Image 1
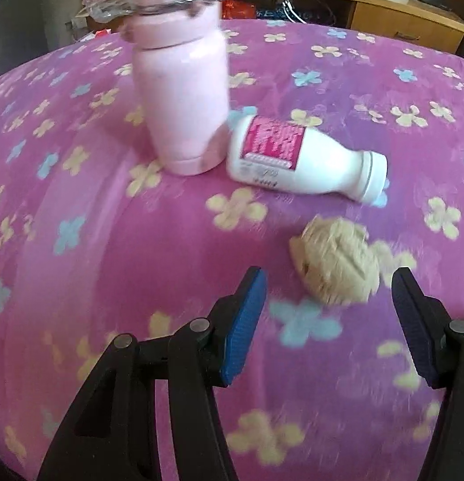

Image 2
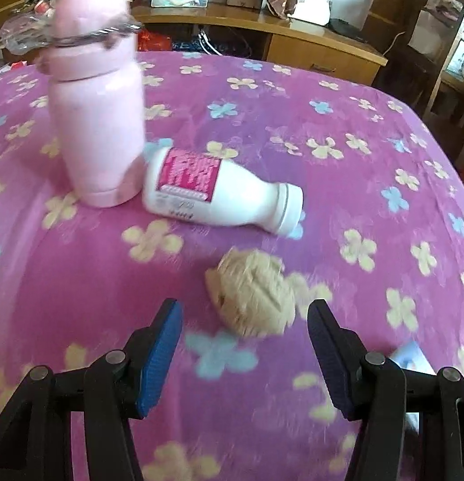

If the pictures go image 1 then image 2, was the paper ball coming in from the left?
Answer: no
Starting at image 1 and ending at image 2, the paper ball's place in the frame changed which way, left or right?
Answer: left
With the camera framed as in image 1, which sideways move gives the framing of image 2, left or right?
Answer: right
